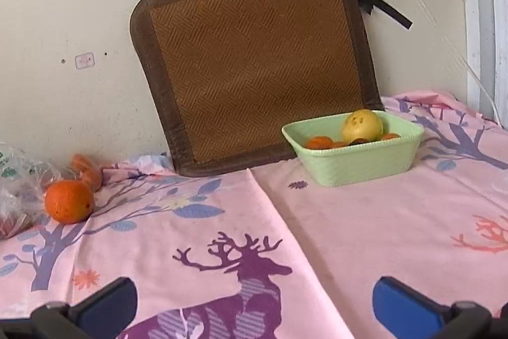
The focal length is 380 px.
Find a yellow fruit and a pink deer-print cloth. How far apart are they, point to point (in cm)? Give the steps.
Yellow fruit: at (361, 124), depth ≈ 53.7 cm
Pink deer-print cloth: at (254, 270), depth ≈ 33.8 cm
Gap in the image plane ≈ 23.1 cm
Depth gap = 53.7 - 33.8 = 19.9 cm
Total distance = √(gap in the image plane² + depth gap²) = √(23.1² + 19.9²) = 30.5 cm
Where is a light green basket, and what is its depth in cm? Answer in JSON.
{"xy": [341, 165], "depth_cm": 45.0}
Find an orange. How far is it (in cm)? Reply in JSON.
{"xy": [69, 199], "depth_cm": 46.4}
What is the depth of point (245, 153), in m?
0.604
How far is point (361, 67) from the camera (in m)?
0.635
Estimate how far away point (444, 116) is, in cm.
66.2
